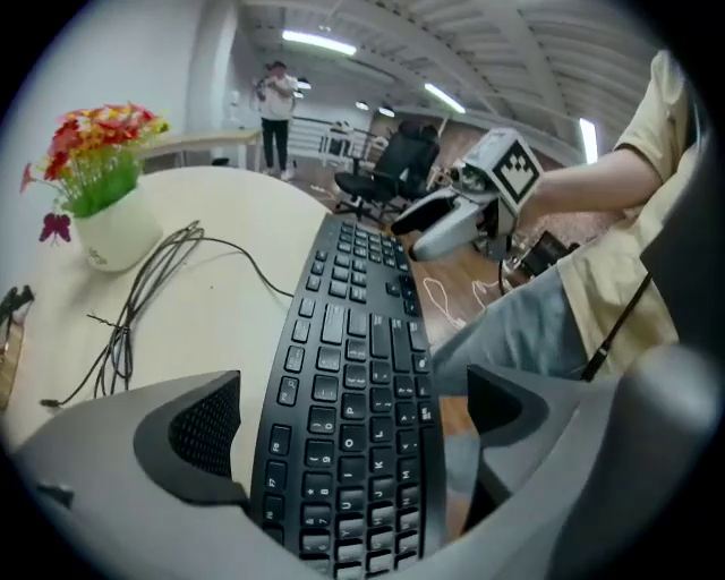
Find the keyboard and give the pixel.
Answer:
[351, 339]

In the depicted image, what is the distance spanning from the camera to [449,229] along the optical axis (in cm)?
19.5

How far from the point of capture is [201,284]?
165 mm

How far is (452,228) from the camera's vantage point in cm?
19.4
